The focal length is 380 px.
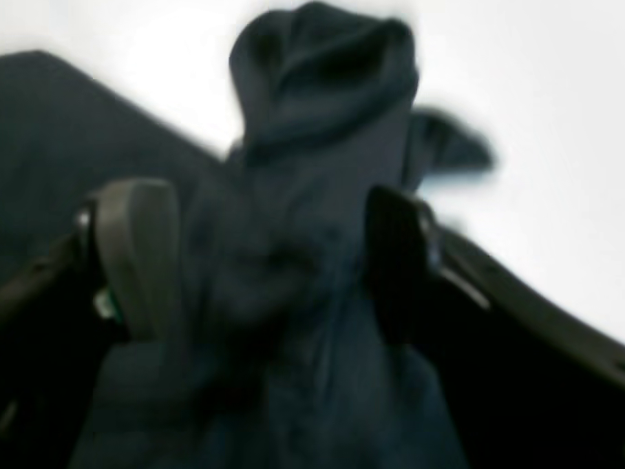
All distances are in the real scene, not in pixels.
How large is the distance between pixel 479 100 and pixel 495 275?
0.173 meters

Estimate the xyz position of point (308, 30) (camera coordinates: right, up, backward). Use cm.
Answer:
(-0.3, 10.4, -19.5)

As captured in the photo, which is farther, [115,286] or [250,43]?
[250,43]

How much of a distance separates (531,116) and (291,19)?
138 mm

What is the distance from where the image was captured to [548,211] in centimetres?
19.8

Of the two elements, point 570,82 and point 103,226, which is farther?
point 570,82

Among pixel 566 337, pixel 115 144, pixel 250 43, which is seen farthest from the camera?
pixel 250 43

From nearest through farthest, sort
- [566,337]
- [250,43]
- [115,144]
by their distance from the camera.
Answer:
[566,337], [115,144], [250,43]

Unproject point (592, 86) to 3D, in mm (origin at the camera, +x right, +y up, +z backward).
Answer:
(153, 81, -225)

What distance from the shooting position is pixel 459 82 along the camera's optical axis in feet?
0.726

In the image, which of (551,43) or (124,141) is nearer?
(124,141)

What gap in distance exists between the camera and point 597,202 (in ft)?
0.659

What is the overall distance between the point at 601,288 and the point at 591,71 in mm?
126

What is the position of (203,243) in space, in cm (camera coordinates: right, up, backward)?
(-4.6, -0.4, -15.3)

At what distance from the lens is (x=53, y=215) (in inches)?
6.08

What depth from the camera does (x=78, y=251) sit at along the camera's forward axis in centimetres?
7.4

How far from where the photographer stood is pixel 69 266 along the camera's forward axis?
7.1 cm

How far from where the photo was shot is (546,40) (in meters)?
0.235

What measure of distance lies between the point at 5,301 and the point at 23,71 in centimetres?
17.7

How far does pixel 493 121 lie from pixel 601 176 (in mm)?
58

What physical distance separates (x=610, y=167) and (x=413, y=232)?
18.2 centimetres

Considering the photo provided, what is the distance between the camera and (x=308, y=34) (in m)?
0.193

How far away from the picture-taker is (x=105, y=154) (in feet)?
0.549
